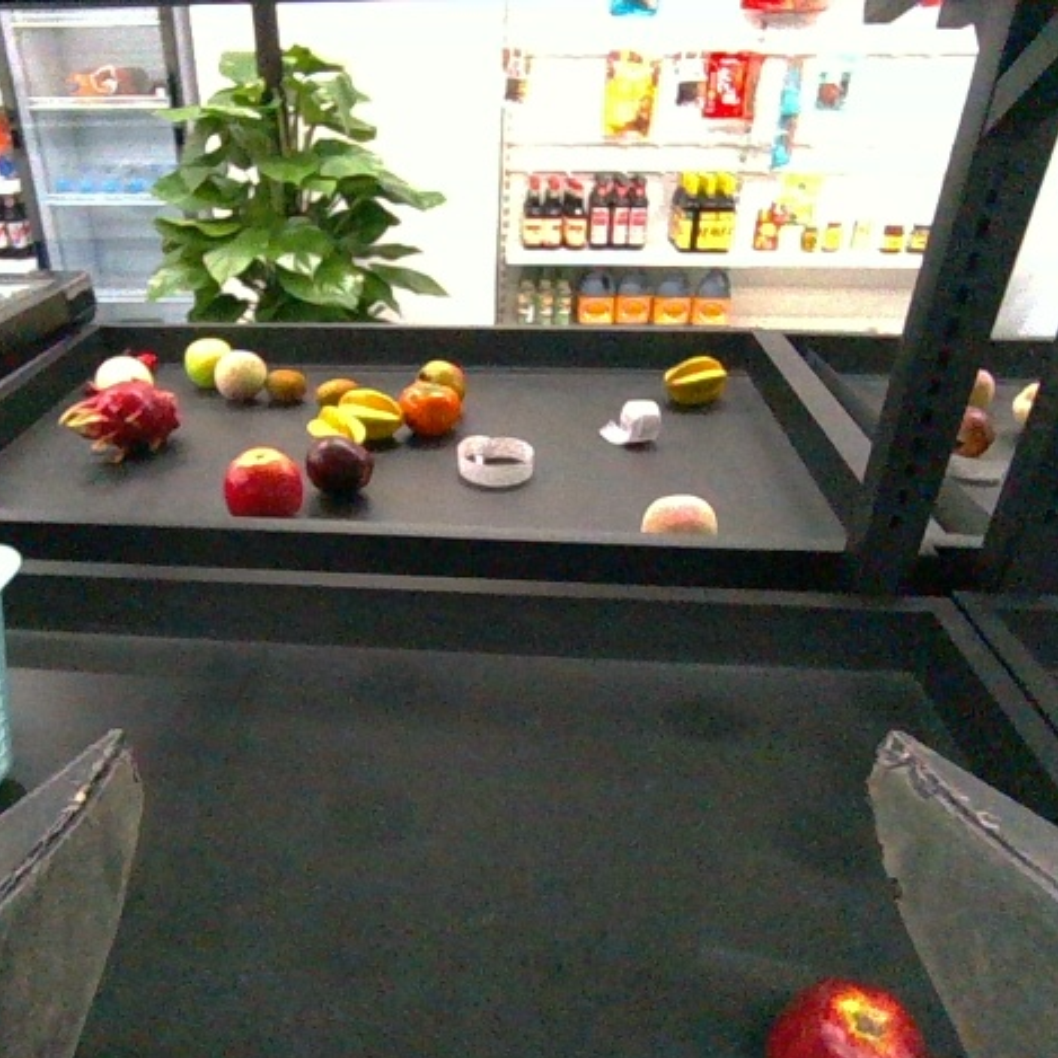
What's the grasp width for the glossy round red apple at (337, 463)?
(A) 156 mm
(B) 79 mm
-> B
how far away is the glossy round red apple at (337, 463) from the camera in this shot
(A) 1084 mm
(B) 1569 mm
(C) 2272 mm
-> A
